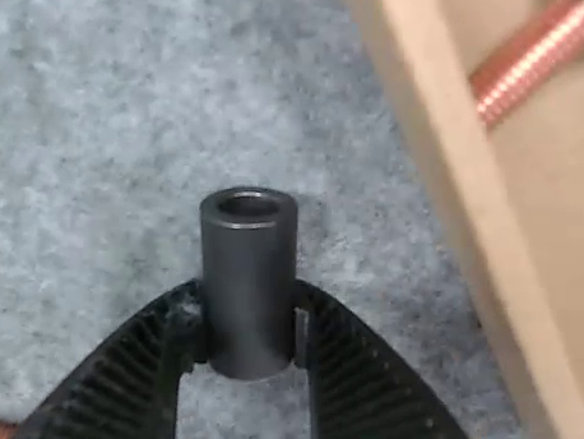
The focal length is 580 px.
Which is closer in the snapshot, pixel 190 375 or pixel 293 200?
pixel 293 200

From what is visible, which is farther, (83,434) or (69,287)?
(69,287)

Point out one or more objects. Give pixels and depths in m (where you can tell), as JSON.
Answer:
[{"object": "black sleeve", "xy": [249, 276], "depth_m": 0.105}, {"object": "cardboard box", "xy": [446, 178]}]

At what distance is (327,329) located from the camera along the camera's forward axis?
11.4 centimetres

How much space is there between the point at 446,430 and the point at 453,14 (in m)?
0.07

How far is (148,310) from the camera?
0.12 m

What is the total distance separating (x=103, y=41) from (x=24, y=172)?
30 millimetres

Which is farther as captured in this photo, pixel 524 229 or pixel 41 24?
pixel 524 229

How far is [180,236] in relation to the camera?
118mm

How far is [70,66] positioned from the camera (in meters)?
0.10

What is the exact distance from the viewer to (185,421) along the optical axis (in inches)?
5.38

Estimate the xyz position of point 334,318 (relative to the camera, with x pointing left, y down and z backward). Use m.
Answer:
(-0.008, 0.020, -0.115)

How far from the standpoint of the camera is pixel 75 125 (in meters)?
0.11

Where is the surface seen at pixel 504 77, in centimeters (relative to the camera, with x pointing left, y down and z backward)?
(-3.7, -2.5, -10.1)

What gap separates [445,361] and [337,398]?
4.8 centimetres

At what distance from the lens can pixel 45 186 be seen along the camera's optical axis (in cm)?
11.1

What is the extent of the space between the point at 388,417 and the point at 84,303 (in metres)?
0.07

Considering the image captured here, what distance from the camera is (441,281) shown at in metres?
0.13
